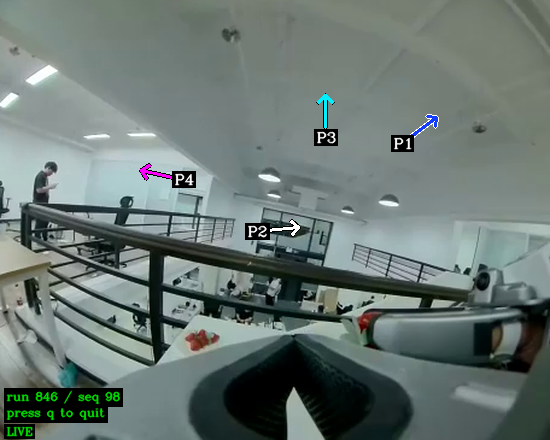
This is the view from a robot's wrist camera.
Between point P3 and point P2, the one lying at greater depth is point P2.
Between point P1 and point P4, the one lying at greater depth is point P4.
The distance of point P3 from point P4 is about 5.5 m.
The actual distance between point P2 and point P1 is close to 5.9 m.
